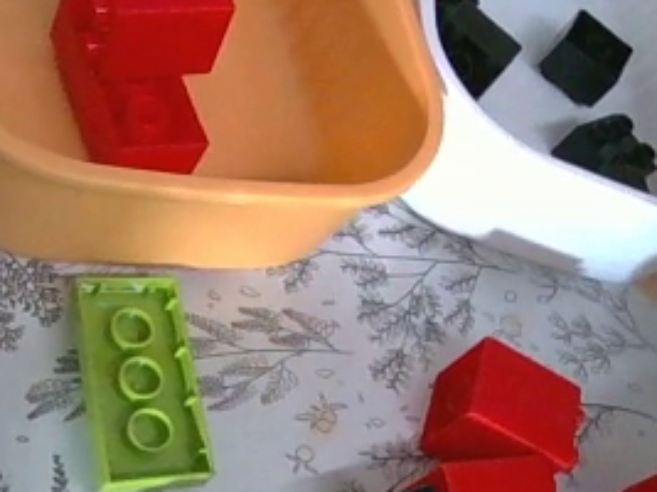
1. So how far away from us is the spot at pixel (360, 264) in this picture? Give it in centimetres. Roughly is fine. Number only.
35
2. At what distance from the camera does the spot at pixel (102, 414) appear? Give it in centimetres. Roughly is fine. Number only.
26
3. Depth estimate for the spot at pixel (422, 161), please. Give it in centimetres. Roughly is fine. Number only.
29
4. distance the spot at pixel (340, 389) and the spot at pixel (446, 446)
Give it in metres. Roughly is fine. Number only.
0.04
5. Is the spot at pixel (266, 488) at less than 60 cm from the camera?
yes
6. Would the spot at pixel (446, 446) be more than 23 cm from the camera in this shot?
yes
